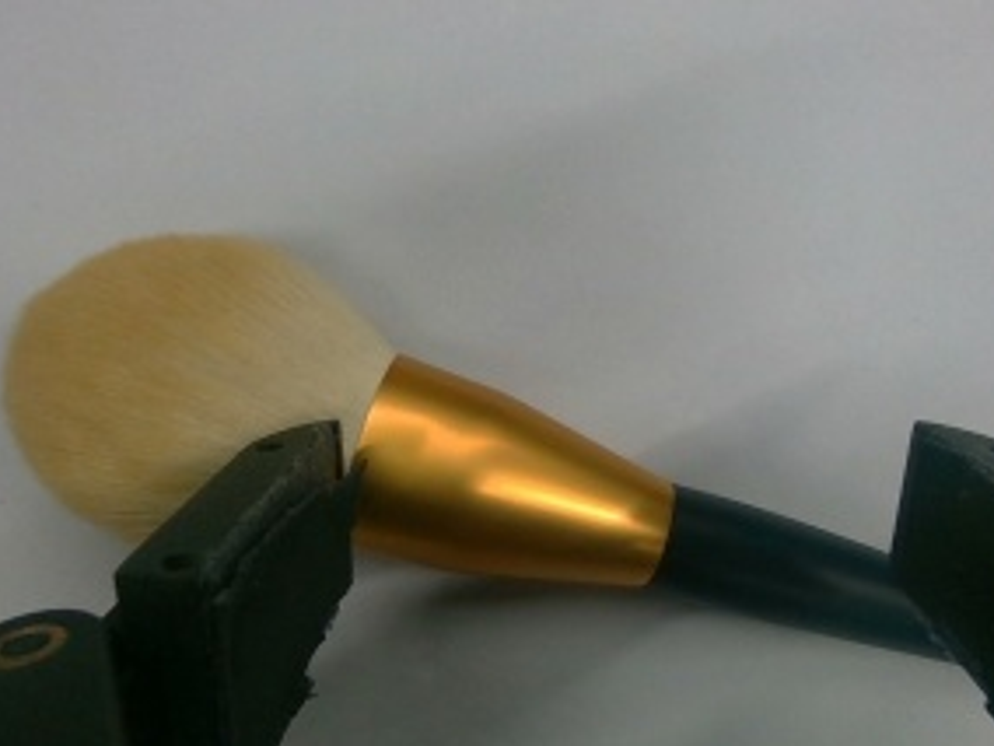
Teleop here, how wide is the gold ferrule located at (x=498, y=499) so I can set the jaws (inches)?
0.9 inches
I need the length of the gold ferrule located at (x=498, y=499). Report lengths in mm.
41 millimetres
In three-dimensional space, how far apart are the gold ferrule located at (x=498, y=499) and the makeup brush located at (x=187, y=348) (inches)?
2.0 inches
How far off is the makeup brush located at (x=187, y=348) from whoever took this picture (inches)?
4.3 inches
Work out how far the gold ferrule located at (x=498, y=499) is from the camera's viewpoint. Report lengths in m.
0.099 metres
